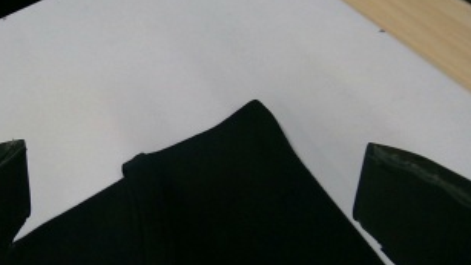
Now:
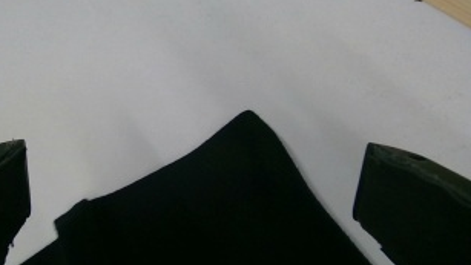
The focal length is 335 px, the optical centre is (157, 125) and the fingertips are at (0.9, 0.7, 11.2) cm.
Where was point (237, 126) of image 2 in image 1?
[247, 111]
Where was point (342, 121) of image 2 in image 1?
[321, 112]
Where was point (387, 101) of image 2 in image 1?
[352, 100]
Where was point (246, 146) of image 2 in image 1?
[252, 127]
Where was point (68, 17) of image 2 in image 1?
[124, 29]
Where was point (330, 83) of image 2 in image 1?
[314, 86]
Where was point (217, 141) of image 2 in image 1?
[231, 122]
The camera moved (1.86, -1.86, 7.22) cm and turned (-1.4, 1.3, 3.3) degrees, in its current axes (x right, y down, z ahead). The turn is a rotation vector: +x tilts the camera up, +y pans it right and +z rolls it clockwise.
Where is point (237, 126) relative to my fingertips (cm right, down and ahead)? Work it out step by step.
Same point in image 1: (247, 111)
Lens distortion: small
Without the rotation = (247, 111) rotated by (1.4, -1.3, -3.3) degrees = (238, 98)
Shift in y = 98 - 126 = -28 px
Pixels from centre = 98 - 125 = -27 px
Depth = (focal length × move down - pixels from centre × move ahead) / shift = (335 × (-1.86) - (-27) × 7.22) / (-28) = (-623.1 - (-194.94)) / (-28) = -428.16 / (-28) = 15.3 cm
Right of the camera = (x - centre x) × depth / focal length = (237 - 157) × 15.3 / 335 = 3.7 cm
Down from the camera = (y - centre y) × depth / focal length = (126 - 125) × 15.3 / 335 = 0.0 cm
From the fingertips = (right, down, depth) - fingertips = (3.7, 0.0, 15.3) - (0.9, 0.7, 11.2) = (2.8, -0.7, 4.1) cm
If I closed now, would that point be between the fingertips? no
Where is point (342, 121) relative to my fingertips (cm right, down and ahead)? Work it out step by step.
Same point in image 1: (321, 112)
Lens distortion: small
Without the rotation = (321, 112) rotated by (1.4, -1.3, -3.3) degrees = (311, 95)
Shift in x = 311 - 342 = -31 px
Pixels from centre = 311 - 157 = 154 px
Depth = (focal length × move right - pixels from centre × move ahead) / shift = (335 × 1.86 - 154 × 7.22) / (-31) = (623.1 - 1111.88) / (-31) = -488.78 / (-31) = 15.8 cm
Right of the camera = (x - centre x) × depth / focal length = (342 - 157) × 15.8 / 335 = 8.7 cm
Down from the camera = (y - centre y) × depth / focal length = (121 - 125) × 15.8 / 335 = -0.2 cm
From the fingertips = (right, down, depth) - fingertips = (8.7, -0.2, 15.8) - (0.9, 0.7, 11.2) = (7.8, -0.9, 4.6) cm
If I closed now, would that point be between the fingertips? no
